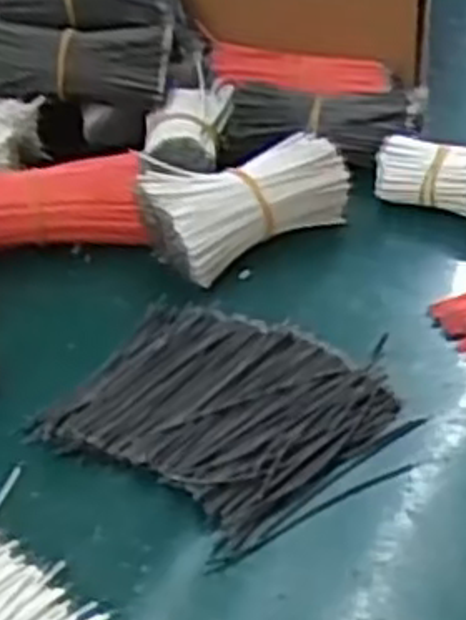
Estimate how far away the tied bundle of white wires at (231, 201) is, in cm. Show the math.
Edges: (143, 217), (350, 186)
Actual span ≈ 9.0 cm
Span in pixels = √((350 − 143)² + (217 − 186)²) = 209 px
Focal length ≈ 1100 px
Distance = focal length × actual span ÷ span in pixels = 1100 × 9.0 ÷ 209 = 47.4 cm
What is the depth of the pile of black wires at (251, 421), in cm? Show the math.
Edges: (29, 434), (423, 421)
Actual span ≈ 13.9 cm
Span in pixels = √((423 − 29)² + (434 − 421)²) = 394 px
Distance = focal length × actual span ÷ span in pixels = 1100 × 13.9 ÷ 394 = 38.8 cm
